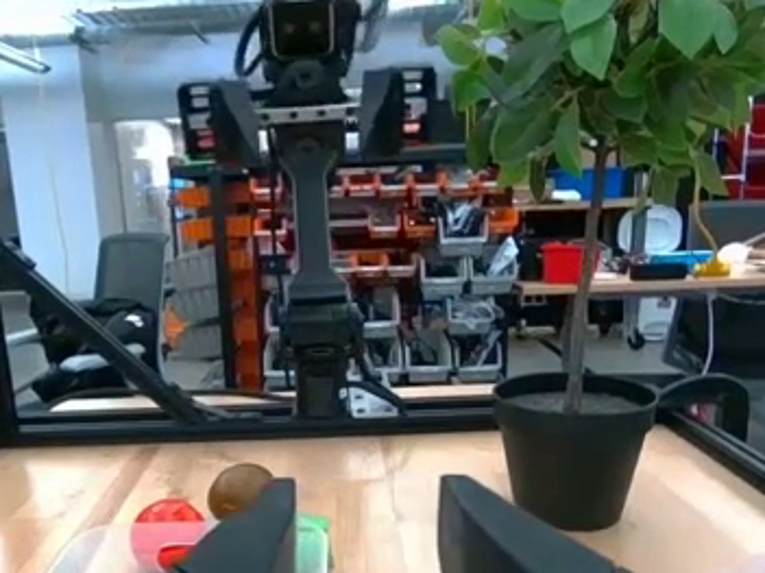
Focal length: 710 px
Query: if the hand moves 40 cm straight ahead, does it still fall short of the potted plant
Result: no
Query: if the hand moves 20 cm straight ahead, does it still fall short of the round red toy food
Result: yes
Query: What is the vertical displacement of the round red toy food from the gripper axis in the tool frame in centimeters? Positive means up.
Result: -21.0
Query: lateral/vertical alignment correction for the potted plant
Give it in centimeters. Use signs: + is left and up.
Result: -14.6, 7.9
Query: sideways move needed to align with the round red toy food in centimeters? Count left as positive.
Result: 10.1
